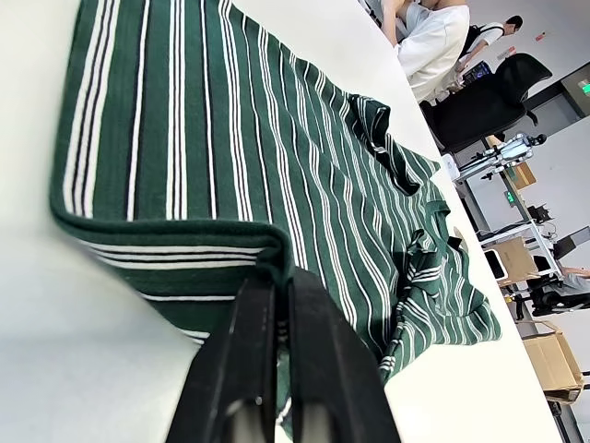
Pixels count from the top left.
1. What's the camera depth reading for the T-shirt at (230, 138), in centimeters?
16.6 cm
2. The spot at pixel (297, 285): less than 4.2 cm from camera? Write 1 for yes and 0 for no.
0
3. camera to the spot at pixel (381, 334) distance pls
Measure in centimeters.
19.1 cm
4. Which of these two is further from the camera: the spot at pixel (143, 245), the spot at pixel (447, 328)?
the spot at pixel (447, 328)
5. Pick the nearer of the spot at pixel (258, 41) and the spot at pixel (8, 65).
the spot at pixel (8, 65)
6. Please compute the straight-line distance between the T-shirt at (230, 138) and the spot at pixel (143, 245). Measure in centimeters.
9.5 cm
